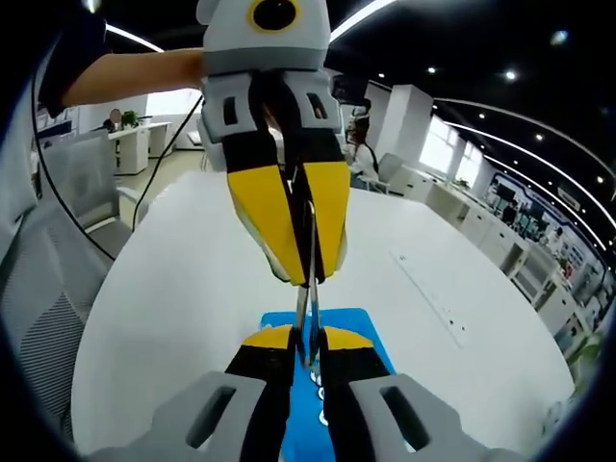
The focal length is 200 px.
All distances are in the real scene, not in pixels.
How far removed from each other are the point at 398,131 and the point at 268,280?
423.5 cm

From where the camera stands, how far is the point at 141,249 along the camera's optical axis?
0.893ft

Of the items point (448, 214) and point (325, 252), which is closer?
point (325, 252)

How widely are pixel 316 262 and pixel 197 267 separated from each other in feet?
0.92

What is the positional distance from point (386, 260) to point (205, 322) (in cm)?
37.9

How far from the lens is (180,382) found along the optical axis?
0.14 m

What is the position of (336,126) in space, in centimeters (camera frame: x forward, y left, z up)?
(9.3, -1.3, 5.6)

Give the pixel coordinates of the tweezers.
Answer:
(314, 289)

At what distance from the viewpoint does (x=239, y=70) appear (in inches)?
3.51

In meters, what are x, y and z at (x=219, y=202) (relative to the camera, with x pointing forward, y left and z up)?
(0.484, 0.232, 0.084)

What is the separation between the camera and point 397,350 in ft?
0.78

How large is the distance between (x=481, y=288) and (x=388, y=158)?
209.4 centimetres

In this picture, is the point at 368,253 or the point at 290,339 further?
the point at 368,253

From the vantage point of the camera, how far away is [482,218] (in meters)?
1.77

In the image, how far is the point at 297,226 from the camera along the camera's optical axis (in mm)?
75

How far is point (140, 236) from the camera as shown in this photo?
297 millimetres

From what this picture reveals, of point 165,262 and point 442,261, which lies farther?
point 442,261

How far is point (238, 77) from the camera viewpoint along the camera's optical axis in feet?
0.29
